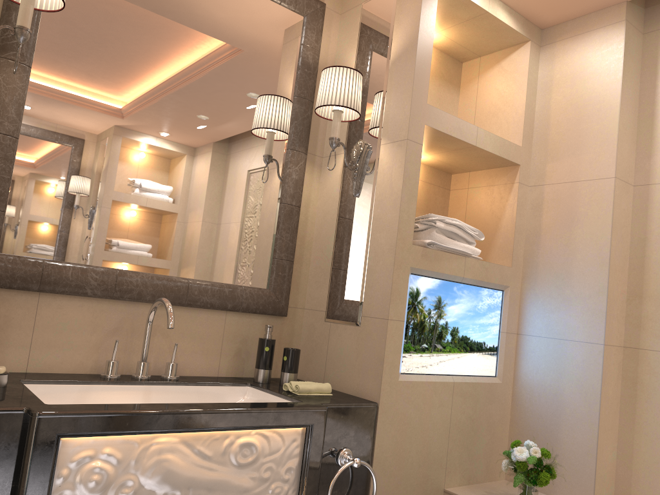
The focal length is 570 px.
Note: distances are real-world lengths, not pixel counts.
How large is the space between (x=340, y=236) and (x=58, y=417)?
1.23 meters

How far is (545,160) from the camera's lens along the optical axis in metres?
2.45

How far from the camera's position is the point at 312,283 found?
2.33 metres

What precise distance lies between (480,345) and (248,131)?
1.25 metres

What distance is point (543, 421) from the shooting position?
2270 millimetres

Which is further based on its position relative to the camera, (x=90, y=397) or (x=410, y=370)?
(x=410, y=370)

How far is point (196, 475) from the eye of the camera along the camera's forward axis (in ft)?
4.90

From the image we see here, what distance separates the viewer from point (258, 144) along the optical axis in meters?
2.20

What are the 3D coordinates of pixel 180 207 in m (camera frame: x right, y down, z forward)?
(-0.52, -0.14, 2.00)

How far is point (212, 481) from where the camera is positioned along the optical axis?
1521 millimetres

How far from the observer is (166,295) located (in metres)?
1.95

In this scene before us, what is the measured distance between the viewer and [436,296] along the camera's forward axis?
214 centimetres

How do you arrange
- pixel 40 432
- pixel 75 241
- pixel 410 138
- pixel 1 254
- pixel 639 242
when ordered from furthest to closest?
pixel 639 242
pixel 410 138
pixel 75 241
pixel 1 254
pixel 40 432

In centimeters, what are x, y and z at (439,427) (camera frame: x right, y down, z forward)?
(41, 67, 212)

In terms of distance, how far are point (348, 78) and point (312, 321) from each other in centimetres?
95

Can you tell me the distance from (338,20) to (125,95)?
1.04m

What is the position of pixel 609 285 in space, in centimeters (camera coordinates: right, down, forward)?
(105, 14, 216)

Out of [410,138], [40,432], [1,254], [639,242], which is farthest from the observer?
[639,242]

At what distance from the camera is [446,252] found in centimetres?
215

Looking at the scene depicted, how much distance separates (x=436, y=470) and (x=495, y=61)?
1.81m

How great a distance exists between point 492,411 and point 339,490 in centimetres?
81

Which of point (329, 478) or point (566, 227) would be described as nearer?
point (329, 478)

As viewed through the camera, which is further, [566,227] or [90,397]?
[566,227]
